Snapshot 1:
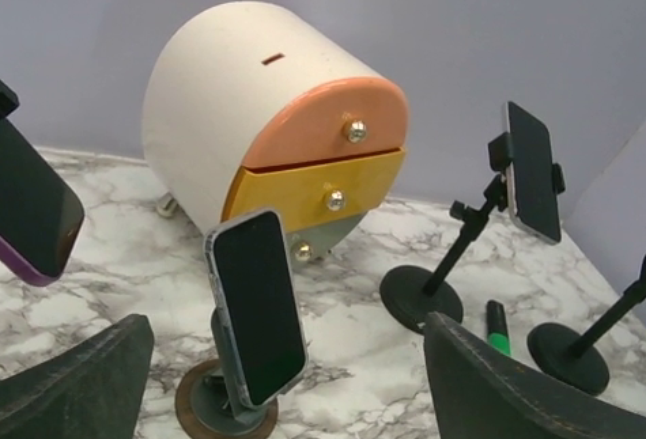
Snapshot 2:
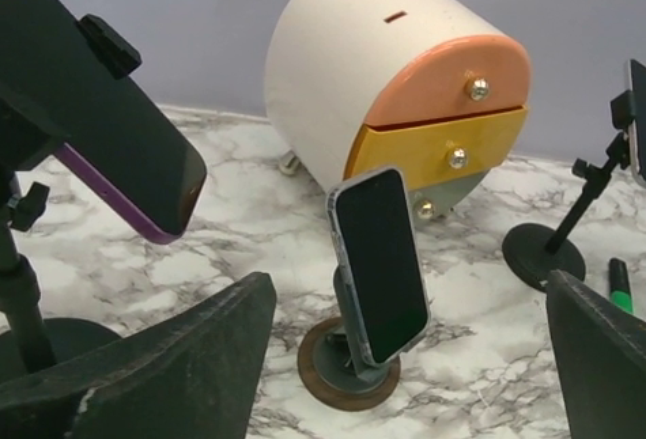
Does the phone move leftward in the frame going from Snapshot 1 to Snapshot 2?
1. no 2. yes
1.
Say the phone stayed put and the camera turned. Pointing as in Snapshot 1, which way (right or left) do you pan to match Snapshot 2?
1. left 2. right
1.
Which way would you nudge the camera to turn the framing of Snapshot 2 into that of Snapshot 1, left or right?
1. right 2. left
1.
